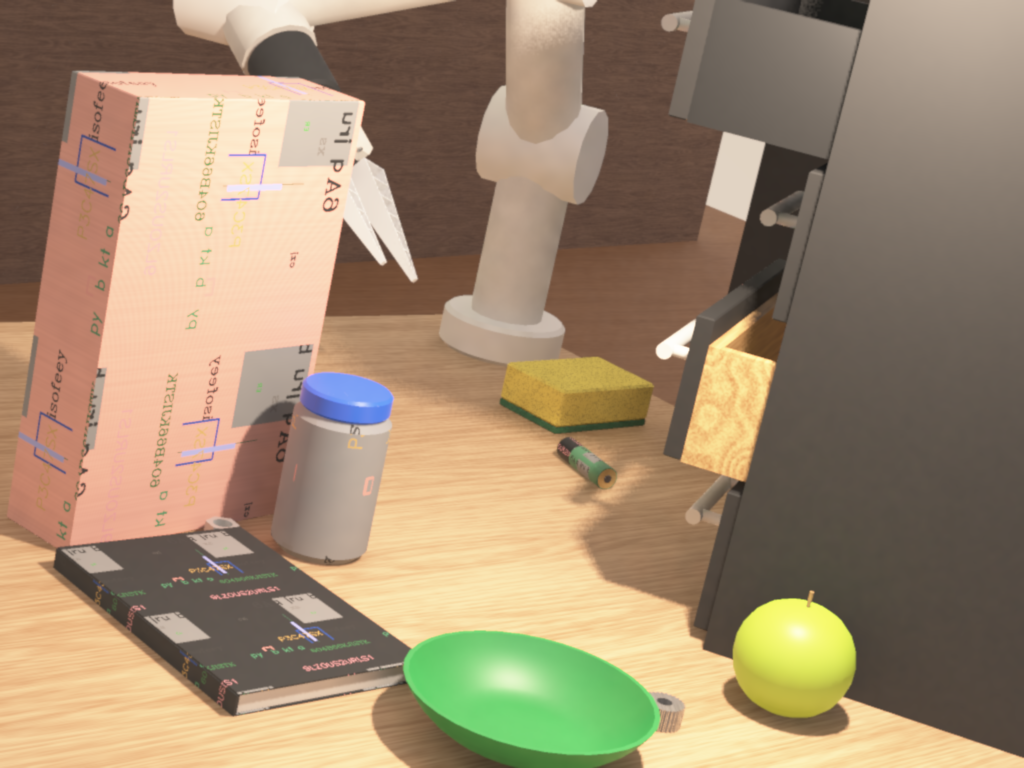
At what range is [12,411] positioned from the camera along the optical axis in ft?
4.758

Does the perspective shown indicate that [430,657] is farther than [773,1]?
No

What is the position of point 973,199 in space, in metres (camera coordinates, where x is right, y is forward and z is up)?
(0.271, 1.184, 0.108)

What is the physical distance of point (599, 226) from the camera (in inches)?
256.43

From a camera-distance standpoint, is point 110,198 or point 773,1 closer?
point 110,198

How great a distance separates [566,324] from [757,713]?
4315 millimetres

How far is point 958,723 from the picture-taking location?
1.253 metres

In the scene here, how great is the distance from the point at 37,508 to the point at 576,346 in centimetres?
411.2

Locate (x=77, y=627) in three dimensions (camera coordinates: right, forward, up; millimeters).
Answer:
(-246, 1143, -138)

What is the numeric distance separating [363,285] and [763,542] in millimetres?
4249

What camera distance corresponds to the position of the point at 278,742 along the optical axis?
3.490 ft

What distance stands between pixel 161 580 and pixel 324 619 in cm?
10.0

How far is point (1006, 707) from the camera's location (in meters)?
1.241

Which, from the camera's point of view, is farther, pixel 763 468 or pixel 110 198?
pixel 763 468

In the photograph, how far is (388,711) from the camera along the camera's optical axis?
1125mm

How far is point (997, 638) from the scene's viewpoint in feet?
4.048

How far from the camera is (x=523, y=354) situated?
1819 mm
